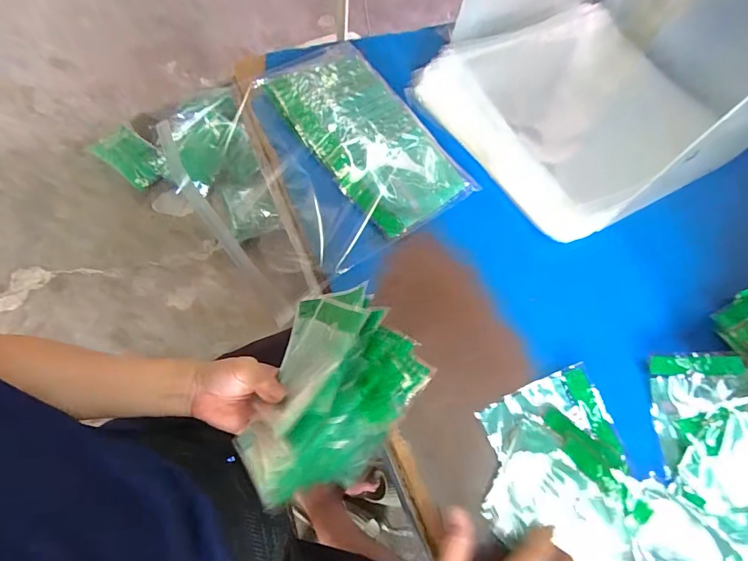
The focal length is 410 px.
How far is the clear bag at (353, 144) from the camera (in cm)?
52.1
